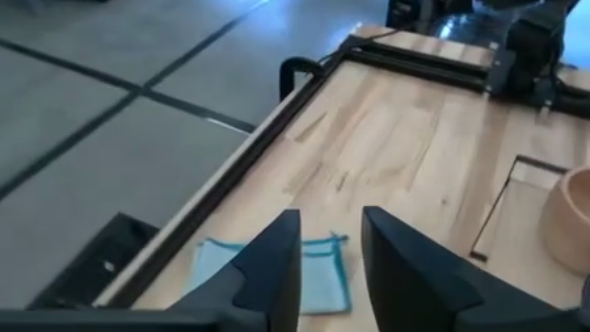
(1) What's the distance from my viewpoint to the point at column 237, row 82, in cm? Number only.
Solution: 239
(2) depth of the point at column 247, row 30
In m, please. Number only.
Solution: 2.84
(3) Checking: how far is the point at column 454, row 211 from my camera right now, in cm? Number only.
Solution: 64
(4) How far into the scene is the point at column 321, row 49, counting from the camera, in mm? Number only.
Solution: 2666
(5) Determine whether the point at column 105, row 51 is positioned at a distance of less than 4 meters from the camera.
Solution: yes
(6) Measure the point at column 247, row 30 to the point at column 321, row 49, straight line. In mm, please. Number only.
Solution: 550
